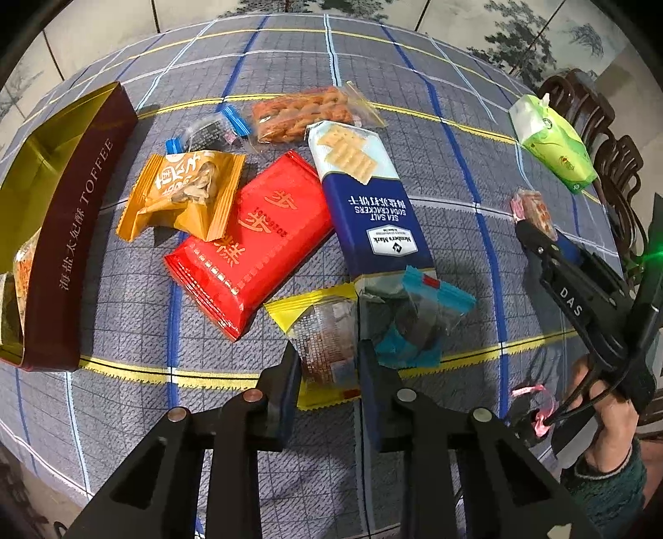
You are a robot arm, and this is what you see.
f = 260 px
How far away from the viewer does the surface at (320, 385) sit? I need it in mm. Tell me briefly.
Around 110mm.
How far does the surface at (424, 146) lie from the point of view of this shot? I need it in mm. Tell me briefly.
About 182mm.
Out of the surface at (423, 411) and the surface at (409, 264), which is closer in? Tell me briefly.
The nearer one is the surface at (423, 411).
